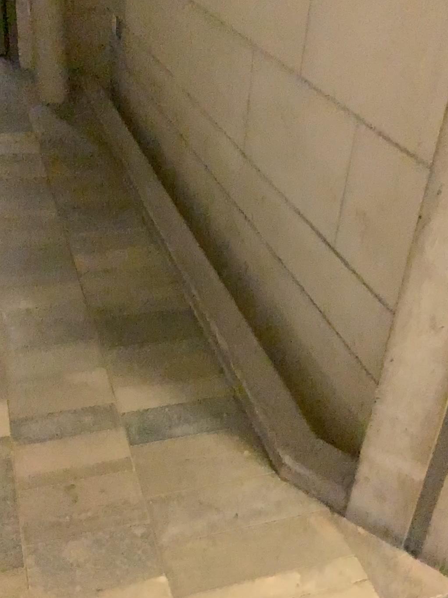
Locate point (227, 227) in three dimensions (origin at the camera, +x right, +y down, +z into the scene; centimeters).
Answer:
(1, -30, 294)

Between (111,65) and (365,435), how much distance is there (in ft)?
11.9

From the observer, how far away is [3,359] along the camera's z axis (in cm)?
220

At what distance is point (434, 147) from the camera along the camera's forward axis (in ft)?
4.42

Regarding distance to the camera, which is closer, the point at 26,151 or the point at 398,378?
the point at 398,378

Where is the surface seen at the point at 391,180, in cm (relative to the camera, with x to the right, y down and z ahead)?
(41, -29, 171)

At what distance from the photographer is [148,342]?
2335 millimetres

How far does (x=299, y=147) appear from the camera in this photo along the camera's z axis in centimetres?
218

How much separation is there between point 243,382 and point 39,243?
1.19 meters

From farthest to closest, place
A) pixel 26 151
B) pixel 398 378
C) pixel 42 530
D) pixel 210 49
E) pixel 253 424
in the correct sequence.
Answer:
pixel 26 151
pixel 210 49
pixel 253 424
pixel 42 530
pixel 398 378

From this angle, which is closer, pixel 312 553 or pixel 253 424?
pixel 312 553

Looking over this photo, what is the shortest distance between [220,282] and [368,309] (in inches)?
43.1

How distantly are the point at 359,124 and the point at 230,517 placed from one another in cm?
106

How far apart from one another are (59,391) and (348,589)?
0.99 meters

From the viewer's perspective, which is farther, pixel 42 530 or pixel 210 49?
pixel 210 49

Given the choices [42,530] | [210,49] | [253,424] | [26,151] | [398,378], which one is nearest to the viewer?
[398,378]

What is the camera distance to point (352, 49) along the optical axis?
181cm

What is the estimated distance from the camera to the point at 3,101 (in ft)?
14.2

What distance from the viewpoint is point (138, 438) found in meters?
1.96

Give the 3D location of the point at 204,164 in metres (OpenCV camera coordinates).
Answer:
(-0.09, -0.60, 3.10)

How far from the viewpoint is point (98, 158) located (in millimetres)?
3672

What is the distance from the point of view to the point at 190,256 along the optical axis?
8.96 feet

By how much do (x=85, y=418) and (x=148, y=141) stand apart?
7.87 feet
